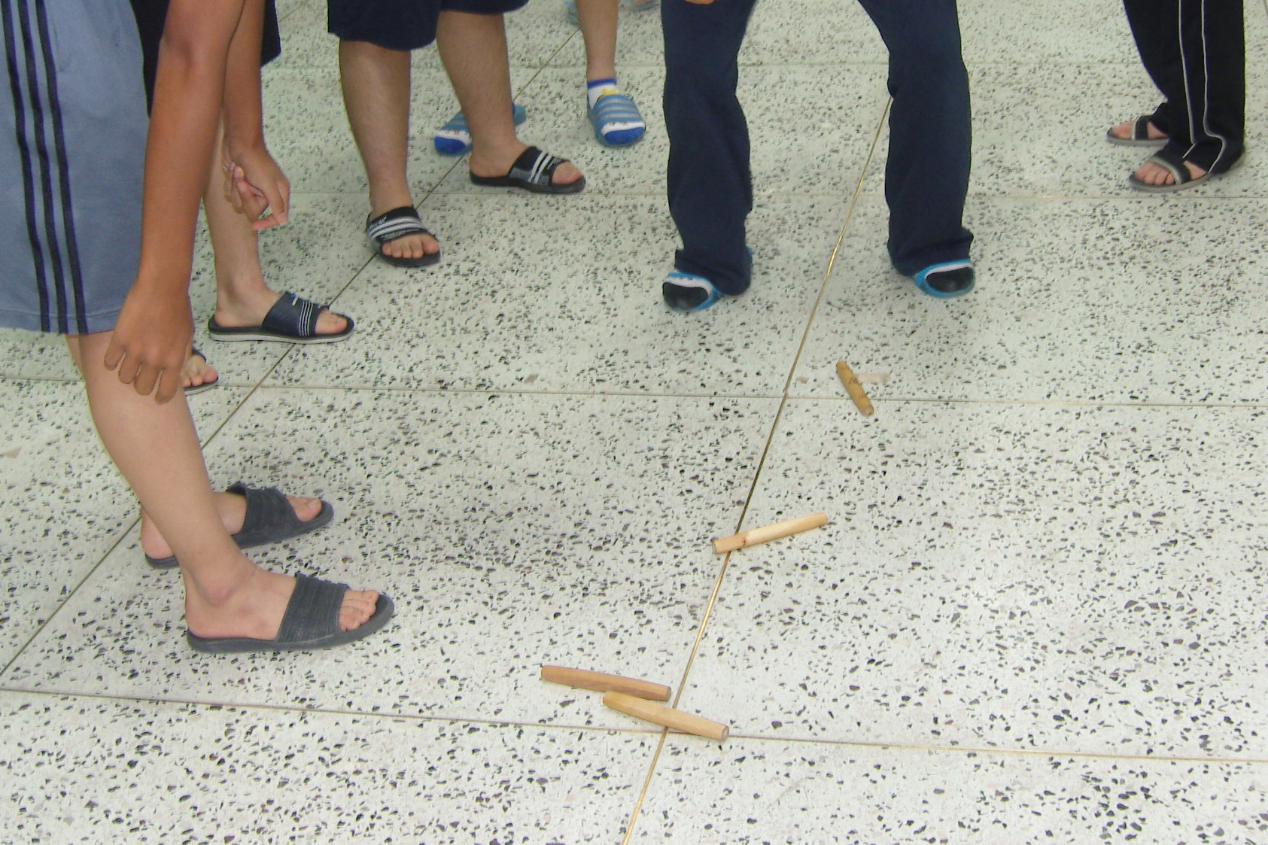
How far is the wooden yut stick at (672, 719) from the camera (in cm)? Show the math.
Opposite edges: (604, 695), (726, 736)
Actual size: about 15.8 cm
Apparent size = sqrt((726 - 604)^2 + (736 - 695)^2) = 129 px
Focal length: about 1600 px
Depth = focal length * actual size / apparent size = 1600 * 15.8 / 129 = 196.0 cm
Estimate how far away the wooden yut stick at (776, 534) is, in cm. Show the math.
Opposite edges: (712, 548), (828, 517)
Actual size: about 17.3 cm
Apparent size = sqrt((828 - 712)^2 + (548 - 517)^2) = 120 px
Depth = focal length * actual size / apparent size = 1600 * 17.3 / 120 = 230.7 cm
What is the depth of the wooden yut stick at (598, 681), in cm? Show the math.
Opposite edges: (540, 672), (670, 693)
Actual size: about 16.8 cm
Apparent size = sqrt((670 - 540)^2 + (693 - 672)^2) = 132 px
Depth = focal length * actual size / apparent size = 1600 * 16.8 / 132 = 203.6 cm
